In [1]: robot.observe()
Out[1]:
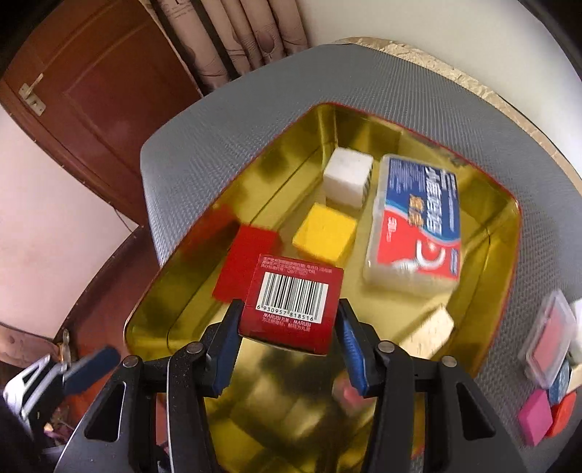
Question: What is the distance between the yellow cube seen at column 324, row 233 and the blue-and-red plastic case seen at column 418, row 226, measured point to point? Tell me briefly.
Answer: Roughly 0.058 m.

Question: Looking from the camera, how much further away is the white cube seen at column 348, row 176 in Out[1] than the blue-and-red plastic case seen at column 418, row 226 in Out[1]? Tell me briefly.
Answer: Just about 0.027 m.

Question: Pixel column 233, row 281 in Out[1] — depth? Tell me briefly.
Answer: Around 0.149 m.

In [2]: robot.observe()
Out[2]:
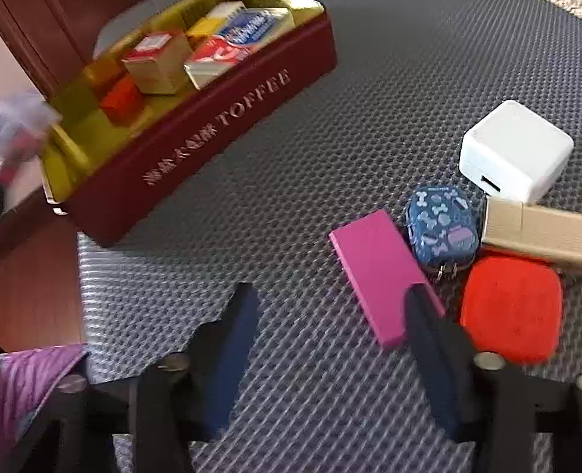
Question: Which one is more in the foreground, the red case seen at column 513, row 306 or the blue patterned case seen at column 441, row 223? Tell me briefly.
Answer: The red case is nearer the lens.

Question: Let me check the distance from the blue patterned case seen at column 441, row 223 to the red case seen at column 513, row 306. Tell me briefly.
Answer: I'd say 0.052 m.

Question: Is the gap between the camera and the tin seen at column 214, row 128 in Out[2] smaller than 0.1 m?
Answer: No

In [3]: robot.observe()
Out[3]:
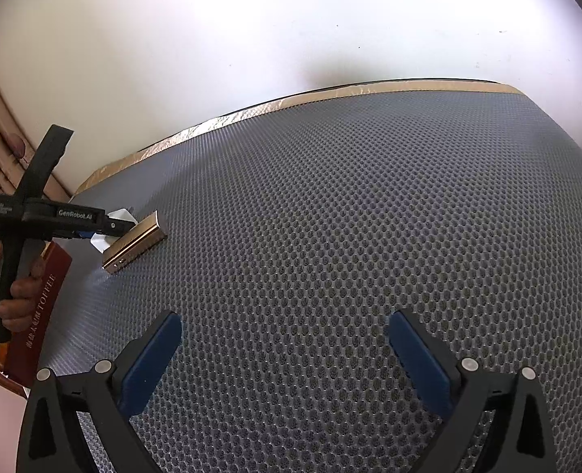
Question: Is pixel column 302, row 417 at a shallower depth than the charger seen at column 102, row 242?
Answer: Yes

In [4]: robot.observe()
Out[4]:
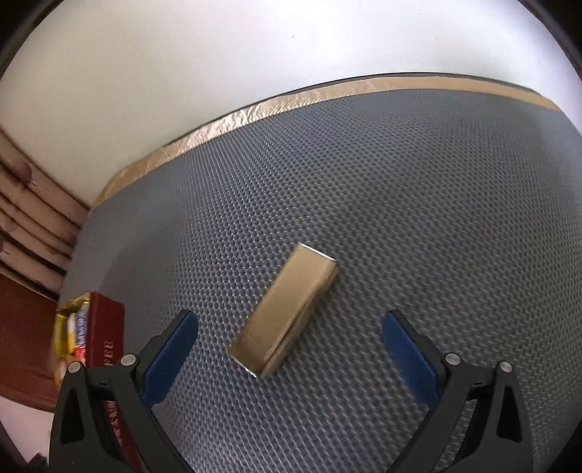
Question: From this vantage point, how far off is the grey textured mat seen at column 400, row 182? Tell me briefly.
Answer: 0.164 m from the camera.

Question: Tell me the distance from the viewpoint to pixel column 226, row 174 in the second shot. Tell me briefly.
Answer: The camera is 0.238 m from pixel column 226, row 174 in the second shot.

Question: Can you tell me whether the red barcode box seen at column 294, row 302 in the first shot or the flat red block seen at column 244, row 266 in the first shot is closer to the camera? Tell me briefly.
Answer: It's the red barcode box.

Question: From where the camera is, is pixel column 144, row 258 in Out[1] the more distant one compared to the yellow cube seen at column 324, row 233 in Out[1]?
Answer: Yes

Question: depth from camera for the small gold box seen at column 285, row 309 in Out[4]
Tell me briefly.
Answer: It's 0.139 m away.

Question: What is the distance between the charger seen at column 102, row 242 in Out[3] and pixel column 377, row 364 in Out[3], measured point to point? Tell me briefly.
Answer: About 0.318 m.

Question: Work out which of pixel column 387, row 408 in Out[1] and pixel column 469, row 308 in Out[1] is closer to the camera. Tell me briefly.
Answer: Going with pixel column 387, row 408 in Out[1].

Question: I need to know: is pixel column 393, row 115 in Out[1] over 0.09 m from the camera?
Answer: Yes

